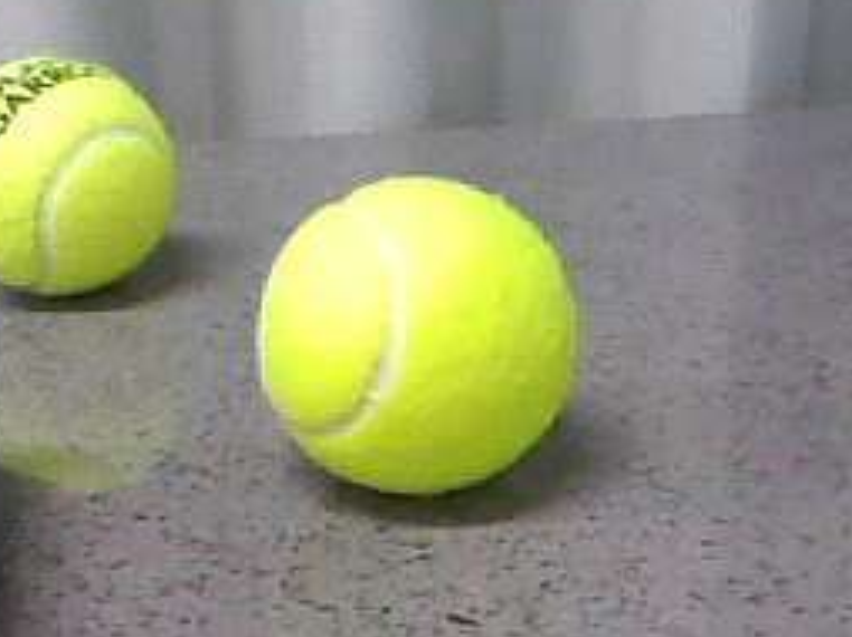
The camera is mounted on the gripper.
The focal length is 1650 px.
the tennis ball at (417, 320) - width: 6.5 centimetres
